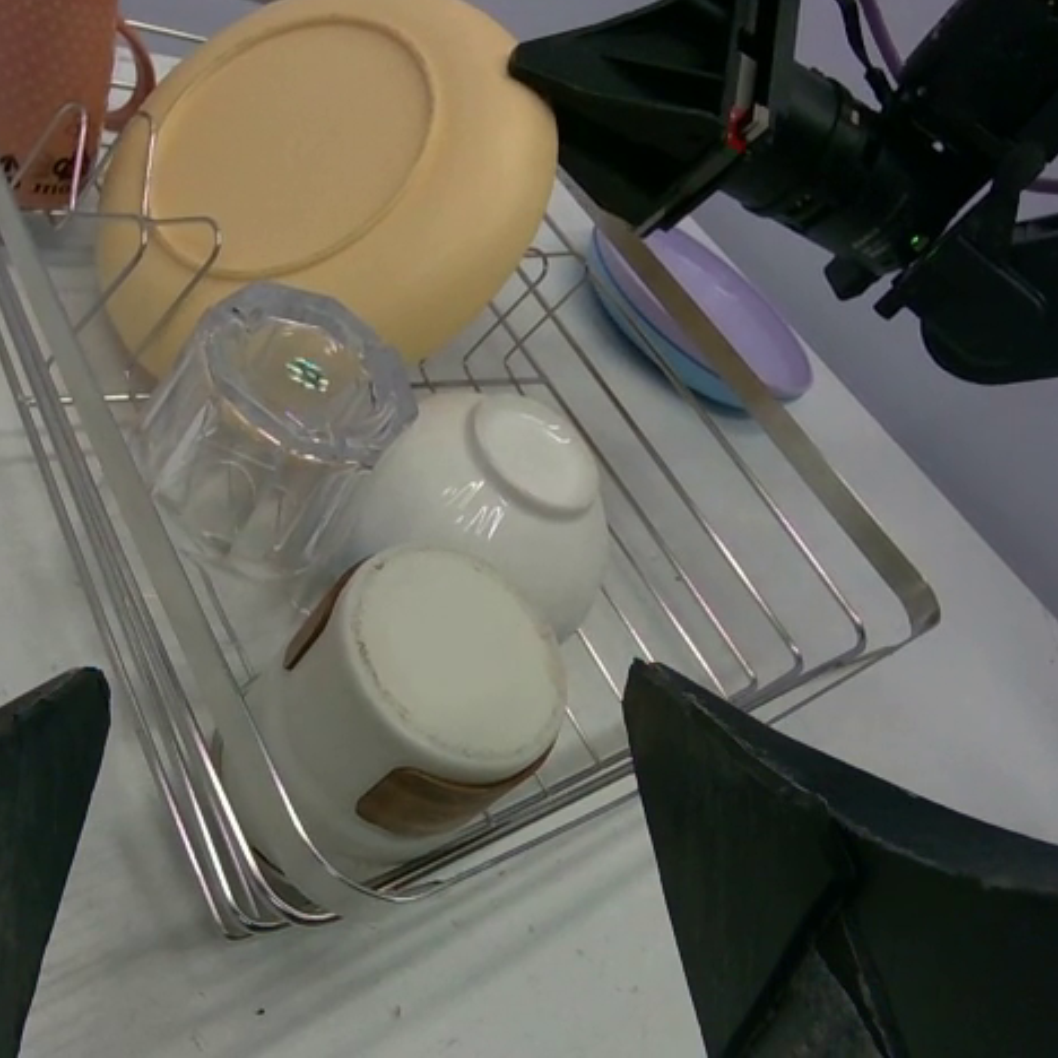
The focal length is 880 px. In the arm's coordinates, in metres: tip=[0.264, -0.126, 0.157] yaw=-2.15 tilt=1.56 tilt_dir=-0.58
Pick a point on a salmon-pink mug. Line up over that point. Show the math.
Salmon-pink mug: at (28, 35)
Where the gripper would land: (161, 923)
Error right in the image ≈ -0.125 m
Error up in the image ≈ 0.270 m
Image right, in the arm's axes = (cos(yaw), sin(yaw)) = (cos(-2.15), sin(-2.15)) = (-0.547, -0.837)
Image up, in the arm's axes = (-sin(yaw), cos(yaw)) = (0.837, -0.547)
Move = error right × image right + error up × image up = -0.125 × (-0.547, -0.837) + 0.270 × (0.837, -0.547) = (0.294, -0.043) m
Target = tip + move = (0.264, -0.126) + (0.294, -0.043) = (0.558, -0.169) m
Length of the move = √(0.294² + (-0.043)²) = 0.297 m
Lined up before the move (within 0.02 m)? 0.297 ≥ 0.02, so no
